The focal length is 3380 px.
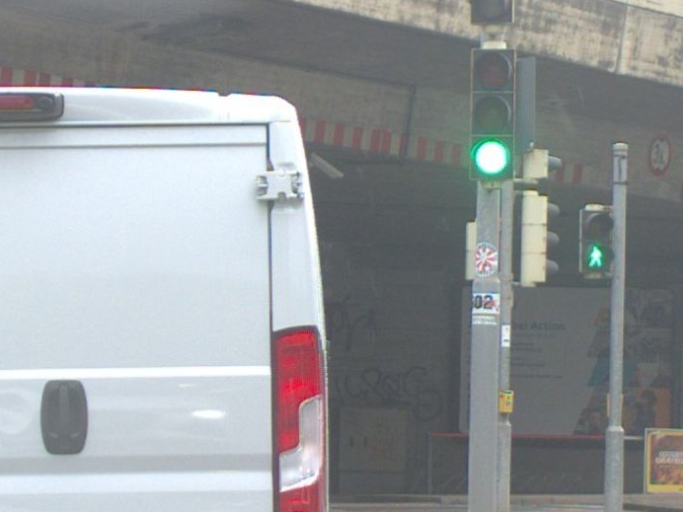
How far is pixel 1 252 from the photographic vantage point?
983 centimetres

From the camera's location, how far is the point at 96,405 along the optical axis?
981cm

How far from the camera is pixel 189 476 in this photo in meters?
9.86

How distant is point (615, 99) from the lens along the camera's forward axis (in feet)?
137

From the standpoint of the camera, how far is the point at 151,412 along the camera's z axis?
986 cm

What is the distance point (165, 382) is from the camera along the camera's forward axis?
9848mm
